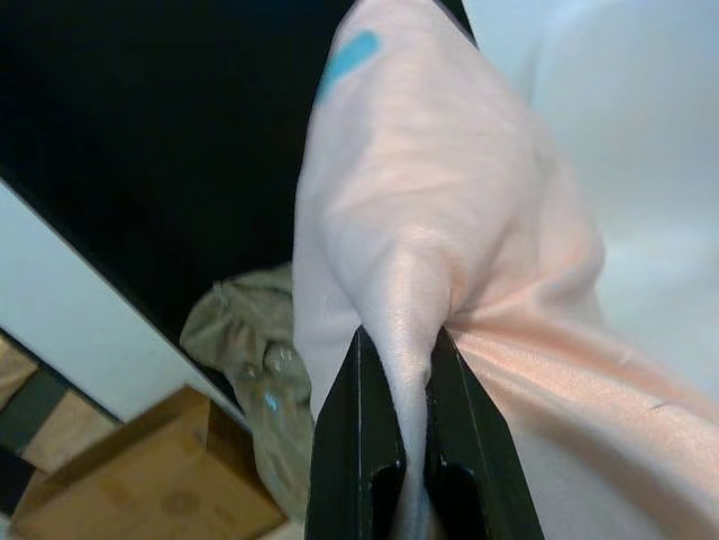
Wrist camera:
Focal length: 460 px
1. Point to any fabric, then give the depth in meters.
(x=416, y=282), 0.088 m
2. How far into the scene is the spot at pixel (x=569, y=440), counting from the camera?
~0.097 m
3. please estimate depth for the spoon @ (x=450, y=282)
This photo doesn't show any spoon.
